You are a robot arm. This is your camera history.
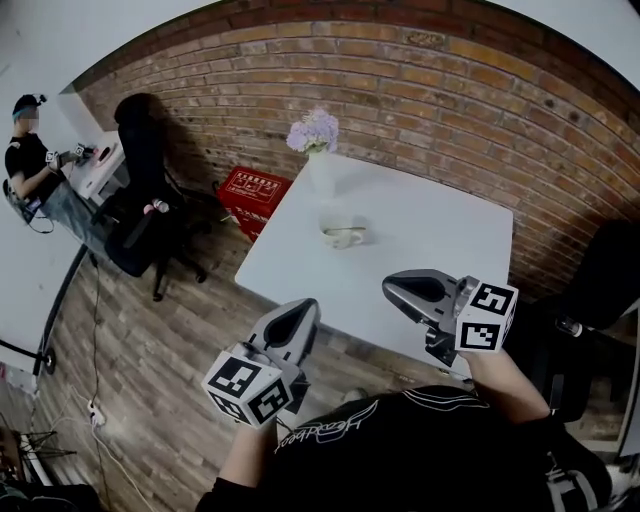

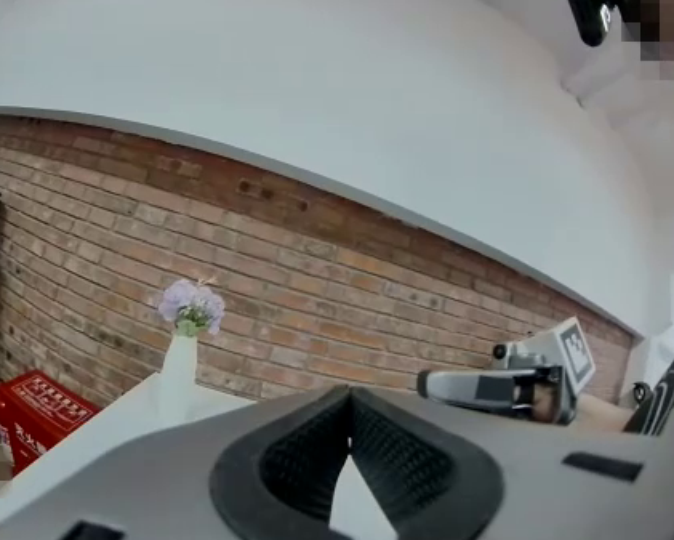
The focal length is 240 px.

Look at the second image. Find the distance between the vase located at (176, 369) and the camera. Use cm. Approximately 44.5 cm
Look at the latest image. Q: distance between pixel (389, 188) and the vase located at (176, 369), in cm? Approximately 70.1 cm
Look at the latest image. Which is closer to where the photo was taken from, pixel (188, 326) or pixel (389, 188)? Pixel (188, 326)
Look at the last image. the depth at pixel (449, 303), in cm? Approximately 85.6 cm
